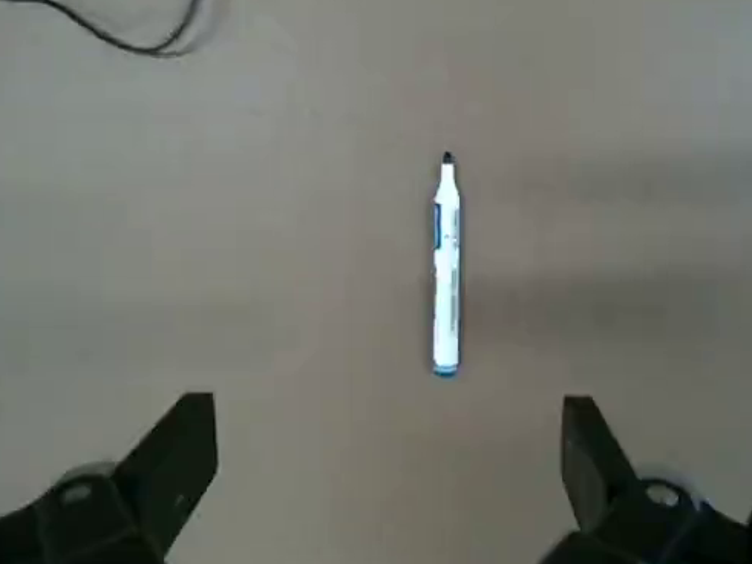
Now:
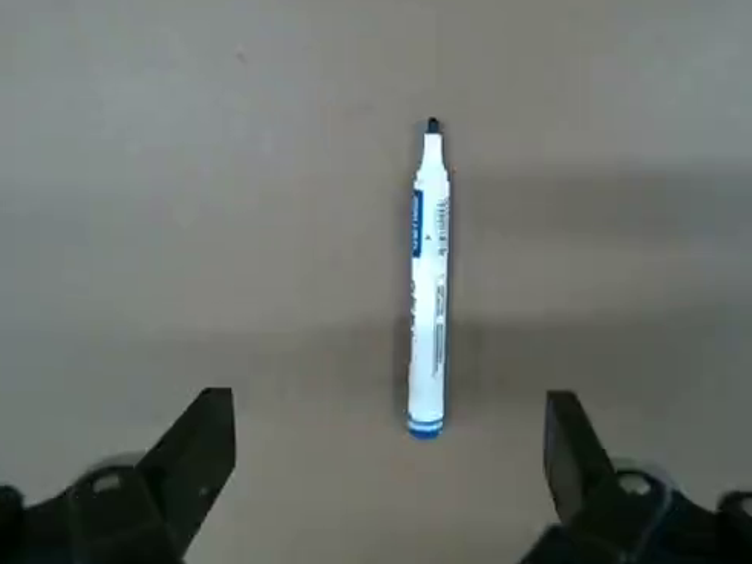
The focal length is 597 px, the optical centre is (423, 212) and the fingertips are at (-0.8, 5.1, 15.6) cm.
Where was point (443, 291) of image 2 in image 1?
[457, 272]
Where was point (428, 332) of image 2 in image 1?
[447, 303]
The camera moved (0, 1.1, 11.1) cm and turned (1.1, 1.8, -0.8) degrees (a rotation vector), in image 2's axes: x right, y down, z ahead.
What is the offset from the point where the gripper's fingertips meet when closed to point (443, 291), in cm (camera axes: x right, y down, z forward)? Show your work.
In image 1: (457, 272)
Lens distortion: small
With the camera's turn undone = (457, 272) rotated by (-1.1, -1.8, 0.8) degrees = (437, 284)
Shift in y = 284 - 291 = -7 px, too small to triangulate
Estimated depth ~ 25.8 cm
Right of the camera = (x - centre x) * depth / focal length = (443 - 423) * 25.8 / 597 = 0.9 cm
Down from the camera = (y - centre y) * depth / focal length = (291 - 212) * 25.8 / 597 = 3.4 cm
Offset = (right, down, depth) - fingertips = (0.9, 3.4, 25.8) - (-0.8, 5.1, 15.6) = (1.7, -1.7, 10.2) cm
Between the fingers? no
